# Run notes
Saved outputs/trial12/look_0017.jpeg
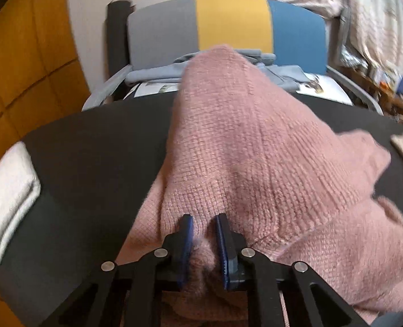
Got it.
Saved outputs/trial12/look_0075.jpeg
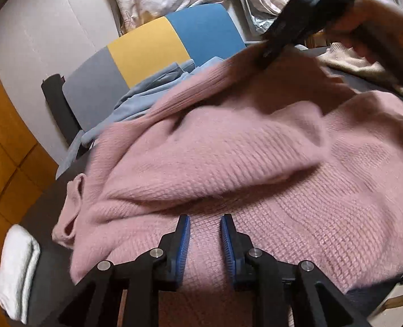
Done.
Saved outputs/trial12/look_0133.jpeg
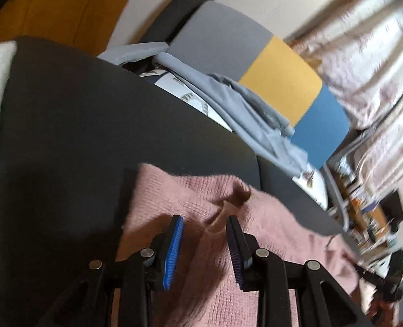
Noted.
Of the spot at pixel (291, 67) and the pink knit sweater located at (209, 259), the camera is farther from the spot at pixel (291, 67).
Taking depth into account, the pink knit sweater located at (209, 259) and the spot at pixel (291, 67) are 91.4 cm apart.
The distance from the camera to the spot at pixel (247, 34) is 64.1 cm.
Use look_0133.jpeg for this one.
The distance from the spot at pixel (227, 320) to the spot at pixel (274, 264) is 8.0 cm.
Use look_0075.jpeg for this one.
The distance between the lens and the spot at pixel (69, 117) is 85.5 cm.
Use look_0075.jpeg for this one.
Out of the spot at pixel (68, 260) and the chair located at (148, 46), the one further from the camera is the chair located at (148, 46).
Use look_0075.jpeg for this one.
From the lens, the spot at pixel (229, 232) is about 9.0 cm away.
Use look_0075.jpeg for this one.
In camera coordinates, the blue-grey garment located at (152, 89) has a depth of 76.8 cm.
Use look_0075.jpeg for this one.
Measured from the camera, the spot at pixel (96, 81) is 78.6 cm away.
